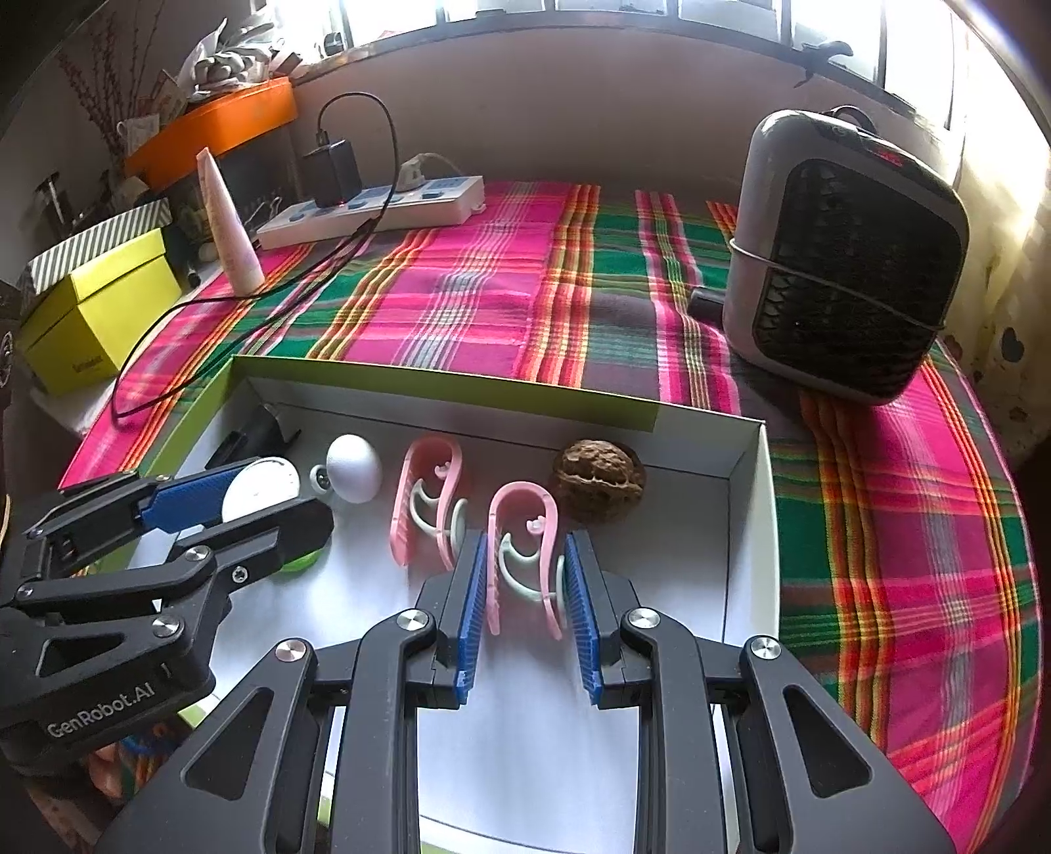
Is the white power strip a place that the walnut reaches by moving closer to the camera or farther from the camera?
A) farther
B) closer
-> A
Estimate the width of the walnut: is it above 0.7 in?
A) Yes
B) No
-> A
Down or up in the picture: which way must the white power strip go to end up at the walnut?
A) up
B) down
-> B
